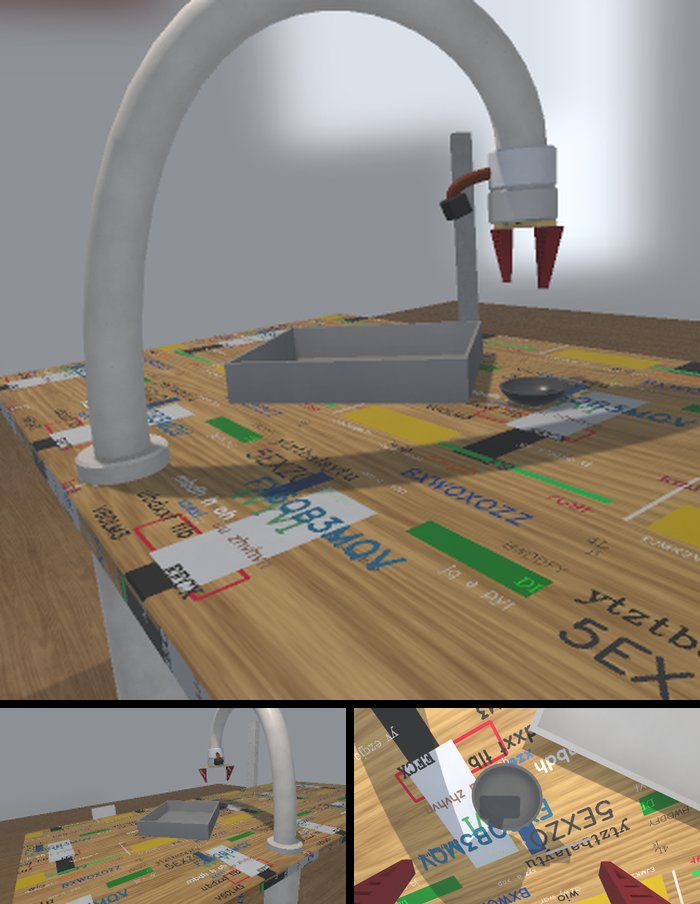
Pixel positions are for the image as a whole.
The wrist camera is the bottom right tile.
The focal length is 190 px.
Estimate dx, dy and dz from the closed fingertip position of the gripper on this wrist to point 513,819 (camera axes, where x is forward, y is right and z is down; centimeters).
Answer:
(13.0, -0.6, -1.7)

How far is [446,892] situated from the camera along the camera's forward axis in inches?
11.41

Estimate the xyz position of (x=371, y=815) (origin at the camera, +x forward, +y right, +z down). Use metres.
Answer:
(0.245, -0.203, 0.013)

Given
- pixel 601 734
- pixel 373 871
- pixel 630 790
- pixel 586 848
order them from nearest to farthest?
pixel 601 734
pixel 630 790
pixel 586 848
pixel 373 871

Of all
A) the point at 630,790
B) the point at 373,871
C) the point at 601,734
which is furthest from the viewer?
the point at 373,871

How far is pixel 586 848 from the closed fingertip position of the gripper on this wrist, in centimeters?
18.0

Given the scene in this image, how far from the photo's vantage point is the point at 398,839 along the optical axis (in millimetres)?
257

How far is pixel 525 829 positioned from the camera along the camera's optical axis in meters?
0.246

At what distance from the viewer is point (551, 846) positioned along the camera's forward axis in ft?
0.835

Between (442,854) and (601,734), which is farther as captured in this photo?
(442,854)

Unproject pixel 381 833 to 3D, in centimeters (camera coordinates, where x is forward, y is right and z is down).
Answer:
(25.4, -19.6, 3.7)

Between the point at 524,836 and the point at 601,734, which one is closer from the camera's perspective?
the point at 601,734

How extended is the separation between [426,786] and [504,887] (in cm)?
17.9

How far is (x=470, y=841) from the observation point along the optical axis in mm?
255

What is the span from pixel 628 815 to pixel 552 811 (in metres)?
0.095

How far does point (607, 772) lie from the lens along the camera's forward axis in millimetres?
216

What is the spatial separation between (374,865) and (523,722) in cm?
28.9

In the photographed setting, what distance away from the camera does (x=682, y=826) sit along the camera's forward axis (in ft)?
0.783

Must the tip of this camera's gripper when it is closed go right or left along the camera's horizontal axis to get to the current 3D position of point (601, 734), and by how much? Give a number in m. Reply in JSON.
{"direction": "right", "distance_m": 0.089}

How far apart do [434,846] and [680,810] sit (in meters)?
0.319

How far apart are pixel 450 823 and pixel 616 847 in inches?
8.73

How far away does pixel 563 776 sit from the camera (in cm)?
21.9

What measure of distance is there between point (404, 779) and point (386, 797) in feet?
0.122

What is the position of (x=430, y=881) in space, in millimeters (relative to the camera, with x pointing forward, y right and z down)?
(283, -145, 113)

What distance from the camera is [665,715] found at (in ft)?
0.625

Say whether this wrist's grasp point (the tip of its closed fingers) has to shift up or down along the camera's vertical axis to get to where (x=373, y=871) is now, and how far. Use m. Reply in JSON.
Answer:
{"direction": "down", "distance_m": 0.063}
